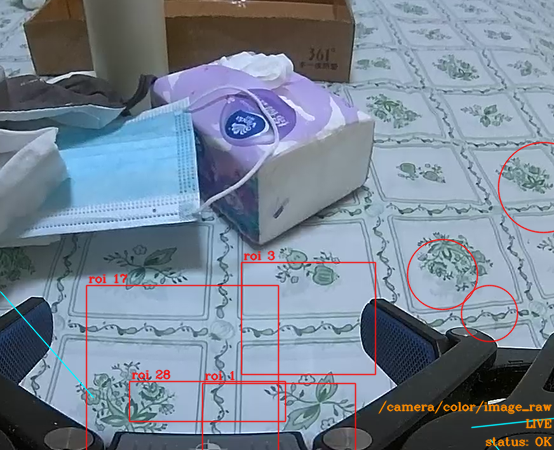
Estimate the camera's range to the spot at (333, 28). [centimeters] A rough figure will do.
41 cm
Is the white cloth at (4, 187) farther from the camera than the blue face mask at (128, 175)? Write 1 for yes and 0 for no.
0
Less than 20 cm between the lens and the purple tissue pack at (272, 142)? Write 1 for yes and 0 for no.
0
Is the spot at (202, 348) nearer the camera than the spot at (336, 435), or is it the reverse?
The spot at (336, 435)
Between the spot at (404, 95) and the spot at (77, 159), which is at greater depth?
The spot at (404, 95)
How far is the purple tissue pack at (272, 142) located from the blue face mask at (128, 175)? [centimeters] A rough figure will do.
9 cm
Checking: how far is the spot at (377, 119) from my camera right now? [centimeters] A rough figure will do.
41 cm
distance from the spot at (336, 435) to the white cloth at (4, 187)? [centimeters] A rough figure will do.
23 cm
